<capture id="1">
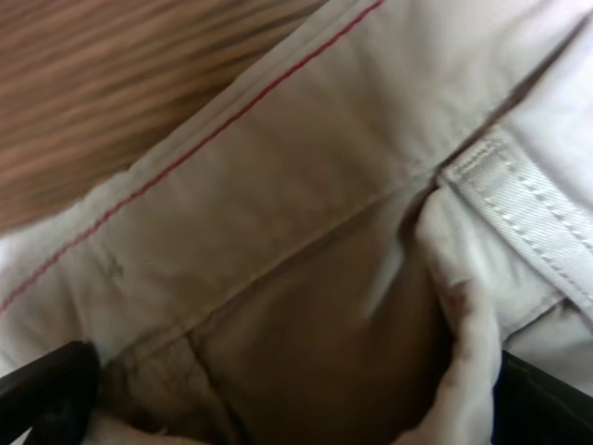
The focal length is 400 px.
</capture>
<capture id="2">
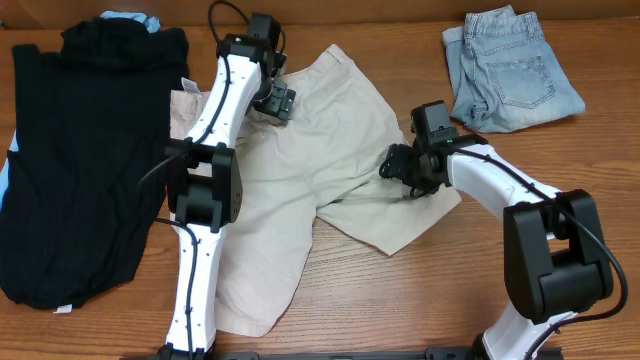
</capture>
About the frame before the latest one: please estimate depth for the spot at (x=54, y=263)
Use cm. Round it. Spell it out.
Eleven centimetres

